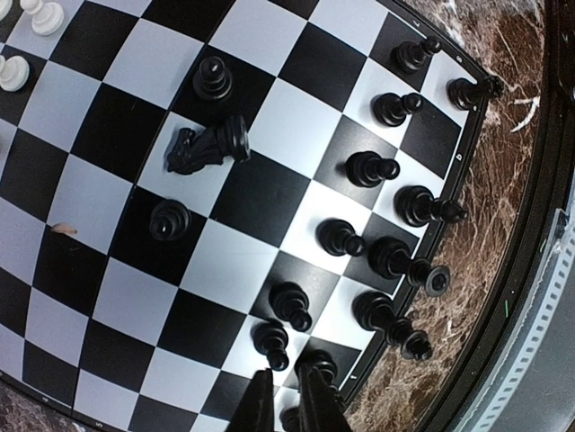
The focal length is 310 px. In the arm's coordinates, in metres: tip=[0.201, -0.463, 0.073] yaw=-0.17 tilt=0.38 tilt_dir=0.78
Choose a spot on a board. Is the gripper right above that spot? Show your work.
Board: pixel (127, 326)
Spot straight below the gripper: (269, 337)
Error right in the image ≈ -0.062 m
Error up in the image ≈ 0.005 m
Image right, in the arm's axes = (cos(yaw), sin(yaw)) = (cos(-0.17), sin(-0.17)) = (0.986, -0.169)
Image up, in the arm's axes = (-sin(yaw), cos(yaw)) = (0.169, 0.986)
Move = error right * image right + error up * image up = -0.062 * (0.986, -0.169) + 0.005 * (0.169, 0.986) = (-0.060, 0.015) m
New position = tip + move = (0.201, -0.463) + (-0.060, 0.015) = (0.141, -0.448) m
Length of the move = sqrt((-0.060)^2 + 0.015^2) = 0.062 m
Lined up (within 0.02 m)? 0.062 >= 0.02, so no
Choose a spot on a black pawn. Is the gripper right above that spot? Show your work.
Black pawn: pixel (368, 168)
Spot straight below the gripper: (269, 337)
Error right in the image ≈ 0.041 m
Error up in the image ≈ 0.069 m
Image right, in the arm's axes = (cos(yaw), sin(yaw)) = (cos(-0.17), sin(-0.17)) = (0.986, -0.169)
Image up, in the arm's axes = (-sin(yaw), cos(yaw)) = (0.169, 0.986)
Move = error right * image right + error up * image up = 0.041 * (0.986, -0.169) + 0.069 * (0.169, 0.986) = (0.052, 0.061) m
New position = tip + move = (0.201, -0.463) + (0.052, 0.061) = (0.253, -0.402) m
Length of the move = sqrt(0.052^2 + 0.061^2) = 0.080 m
Lined up (within 0.02 m)? 0.080 >= 0.02, so no
